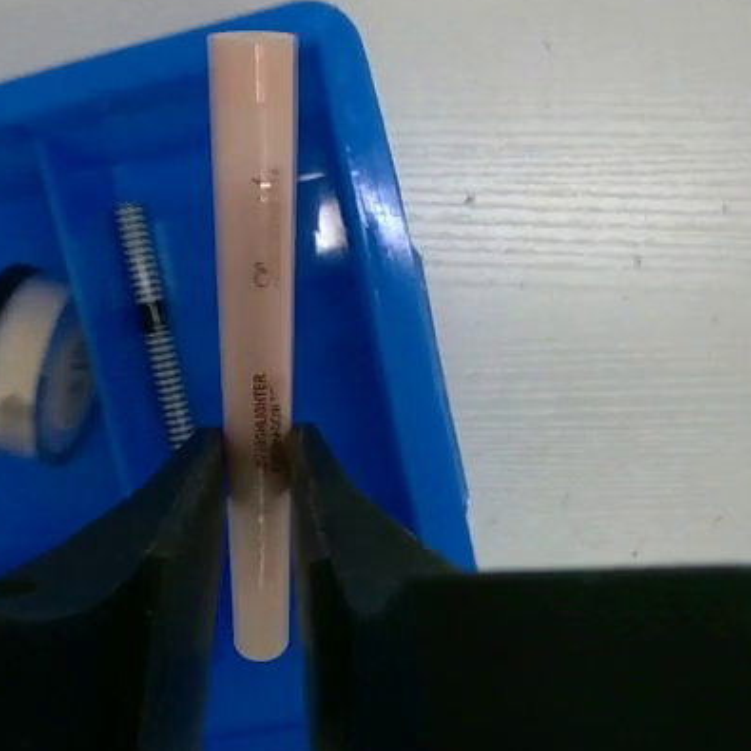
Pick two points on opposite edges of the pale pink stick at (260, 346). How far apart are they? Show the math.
Physical size: about 1.2 cm
Endpoints: (221, 346), (291, 346)
Apparent size = 291 - 221 = 70 px
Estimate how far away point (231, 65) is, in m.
0.112
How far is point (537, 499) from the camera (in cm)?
26.8
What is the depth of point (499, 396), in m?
0.266
